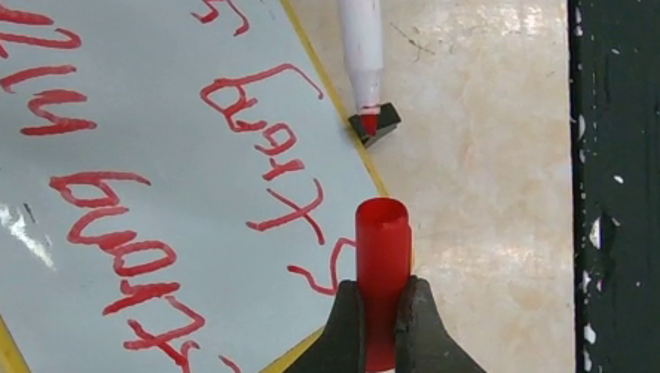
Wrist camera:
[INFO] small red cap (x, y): (381, 245)
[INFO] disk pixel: disk not visible
